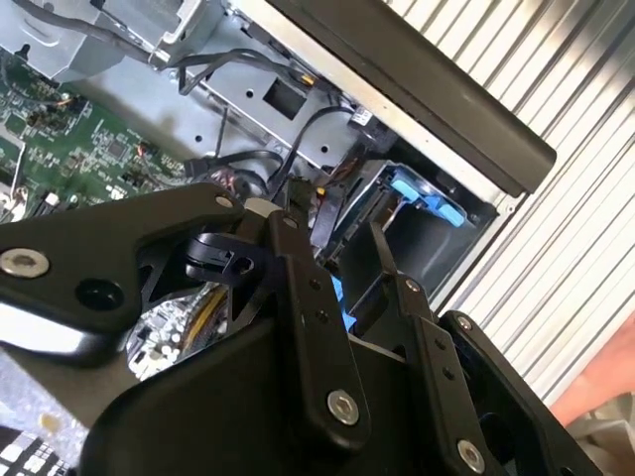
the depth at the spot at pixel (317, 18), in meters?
Around 0.185 m.

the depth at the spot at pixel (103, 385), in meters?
Around 0.060 m.

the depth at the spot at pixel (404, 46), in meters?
Around 0.191 m.

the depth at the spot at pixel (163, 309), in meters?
Around 0.358 m.

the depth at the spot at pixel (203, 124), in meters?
Around 0.343 m.

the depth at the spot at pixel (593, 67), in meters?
Around 0.370 m.

